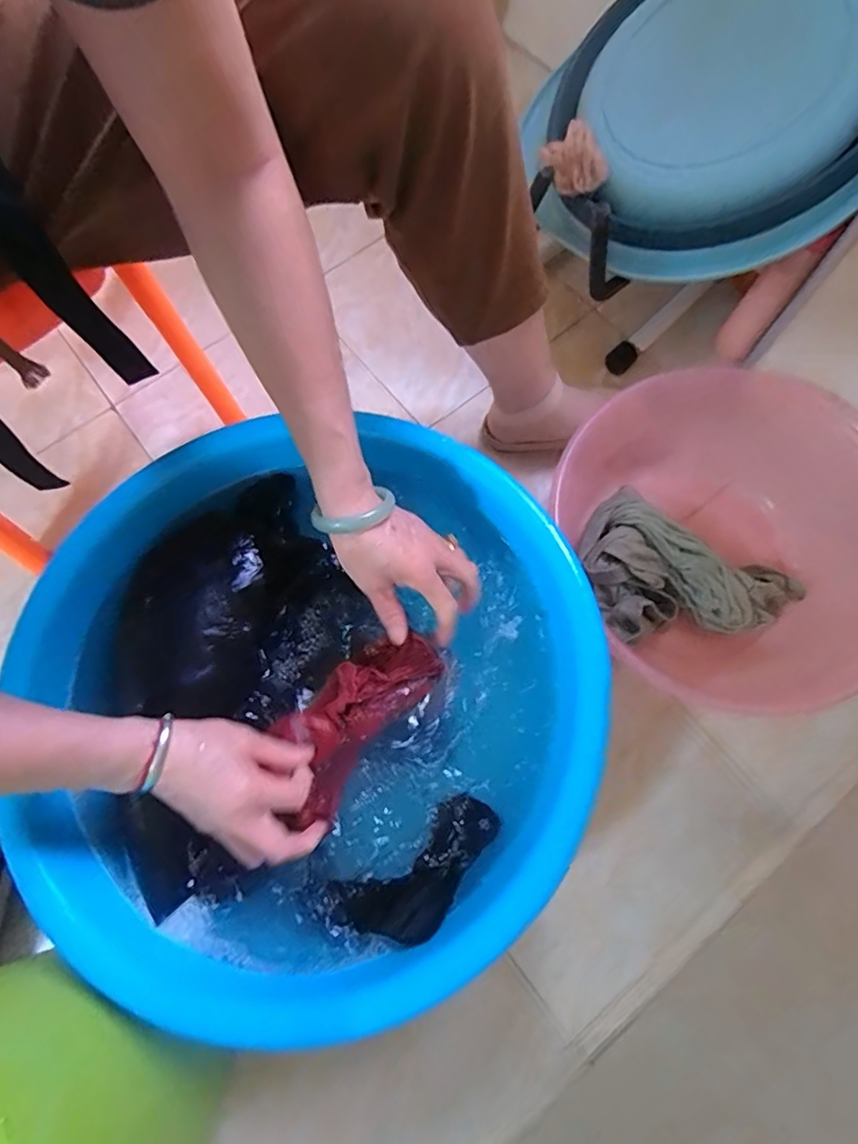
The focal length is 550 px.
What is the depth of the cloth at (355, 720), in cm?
49.2
